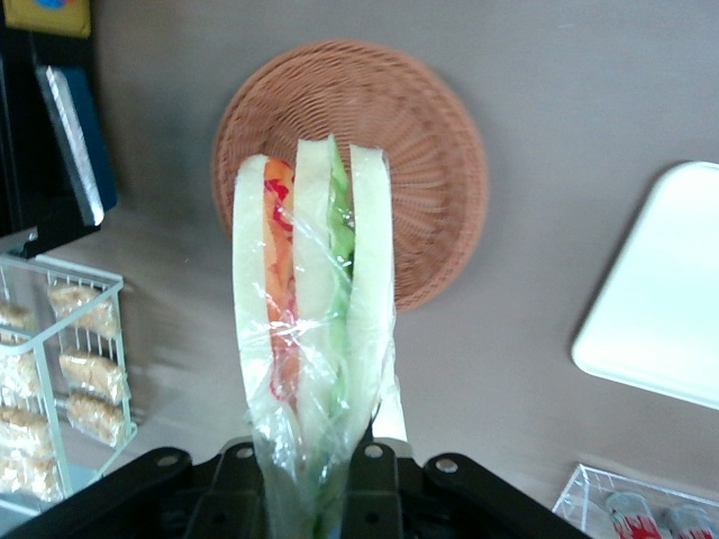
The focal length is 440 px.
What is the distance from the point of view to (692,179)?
0.429m

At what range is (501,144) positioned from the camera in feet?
1.488

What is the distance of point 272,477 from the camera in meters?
0.109

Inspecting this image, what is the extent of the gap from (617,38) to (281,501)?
1.541 feet

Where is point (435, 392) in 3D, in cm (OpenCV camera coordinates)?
(10.2, 16.5, 61.2)

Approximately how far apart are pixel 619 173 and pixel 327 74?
1.031 ft

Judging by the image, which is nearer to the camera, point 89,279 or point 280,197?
point 280,197

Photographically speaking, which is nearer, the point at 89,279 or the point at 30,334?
the point at 30,334

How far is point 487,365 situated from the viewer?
57.6 cm

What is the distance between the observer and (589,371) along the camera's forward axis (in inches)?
21.39

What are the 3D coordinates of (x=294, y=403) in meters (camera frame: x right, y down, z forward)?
(-0.018, 0.034, 0.116)

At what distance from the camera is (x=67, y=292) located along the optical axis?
1.982 feet

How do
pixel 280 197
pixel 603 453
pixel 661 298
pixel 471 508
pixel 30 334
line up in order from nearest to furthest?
pixel 471 508
pixel 280 197
pixel 661 298
pixel 30 334
pixel 603 453

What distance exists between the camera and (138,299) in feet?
2.116

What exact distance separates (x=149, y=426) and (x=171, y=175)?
0.472 meters

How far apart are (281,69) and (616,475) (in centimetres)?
67.5

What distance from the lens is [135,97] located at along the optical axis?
51.0cm

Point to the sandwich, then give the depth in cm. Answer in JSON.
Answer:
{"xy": [311, 337], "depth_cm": 12.0}
